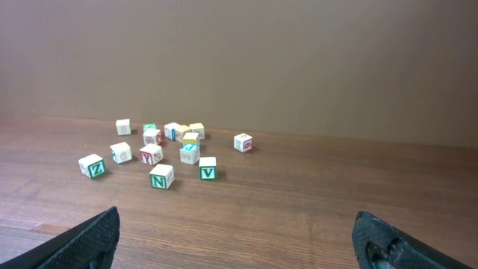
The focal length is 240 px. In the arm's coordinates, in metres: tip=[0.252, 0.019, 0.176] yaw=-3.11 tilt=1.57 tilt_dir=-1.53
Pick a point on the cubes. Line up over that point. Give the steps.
Cubes: pixel (162, 177)
Going straight down, the gripper lands: below the image
Gap right in the image ≈ -0.123 m
Gap up in the image ≈ 0.264 m
Image right, in the arm's axes = (cos(yaw), sin(yaw)) = (cos(-3.11), sin(-3.11)) = (-1.000, -0.032)
Image up, in the arm's axes = (-sin(yaw), cos(yaw)) = (0.032, -1.000)
Move = gap right × image right + gap up × image up = -0.123 × (-1.000, -0.032) + 0.264 × (0.032, -1.000) = (0.131, -0.260) m
New position = tip + move = (0.252, 0.019) + (0.131, -0.260) = (0.383, -0.241) m
Length of the move = √(0.131² + (-0.260)²) = 0.291 m
Lined up before moving (within 0.02 m)? 0.291 ≥ 0.02, so no
